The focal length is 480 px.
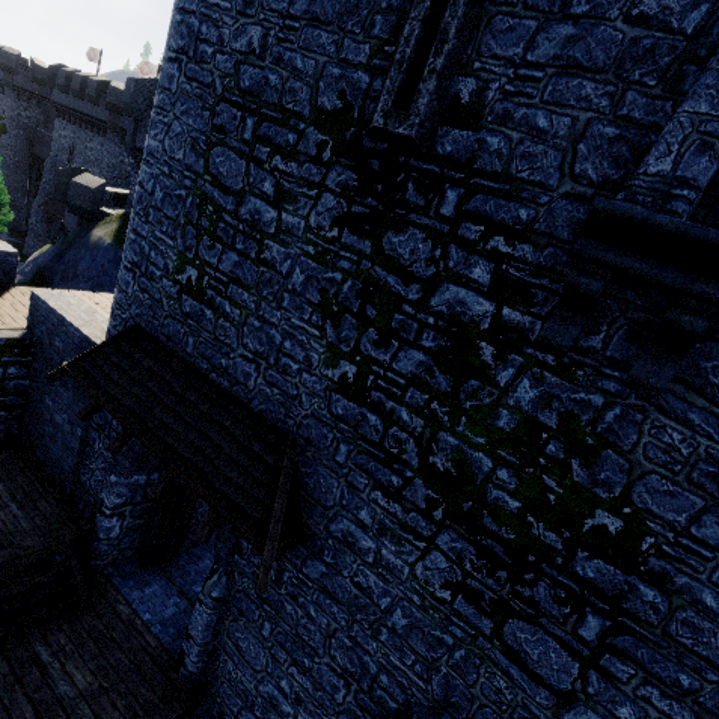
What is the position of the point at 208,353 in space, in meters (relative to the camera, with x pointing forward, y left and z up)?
(8.08, 2.59, 0.08)

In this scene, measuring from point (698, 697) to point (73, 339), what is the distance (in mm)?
11537

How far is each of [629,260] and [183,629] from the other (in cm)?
1021

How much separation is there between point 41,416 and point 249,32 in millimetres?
9382

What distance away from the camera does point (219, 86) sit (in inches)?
303

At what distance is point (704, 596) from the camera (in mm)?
4689

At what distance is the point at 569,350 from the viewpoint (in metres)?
5.06

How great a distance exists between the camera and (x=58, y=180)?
93.5 ft

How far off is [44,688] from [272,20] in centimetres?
1113

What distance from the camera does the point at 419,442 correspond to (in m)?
6.14

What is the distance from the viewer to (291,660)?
24.2 ft

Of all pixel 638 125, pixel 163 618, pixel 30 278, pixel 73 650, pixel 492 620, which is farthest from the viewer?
pixel 30 278

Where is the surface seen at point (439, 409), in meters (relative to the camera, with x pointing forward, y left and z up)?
(5.99, -0.96, -0.63)

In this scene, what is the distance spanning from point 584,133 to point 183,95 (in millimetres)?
6322

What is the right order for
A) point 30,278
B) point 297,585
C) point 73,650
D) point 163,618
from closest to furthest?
point 297,585
point 73,650
point 163,618
point 30,278

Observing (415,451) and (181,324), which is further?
(181,324)

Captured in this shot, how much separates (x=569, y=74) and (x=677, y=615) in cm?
546

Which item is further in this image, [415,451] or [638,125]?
[415,451]

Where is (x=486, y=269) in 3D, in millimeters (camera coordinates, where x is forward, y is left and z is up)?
(5663, -1410, 999)

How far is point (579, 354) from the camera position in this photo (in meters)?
5.20

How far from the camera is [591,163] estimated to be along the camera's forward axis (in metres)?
5.11

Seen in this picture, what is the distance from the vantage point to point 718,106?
4452 millimetres
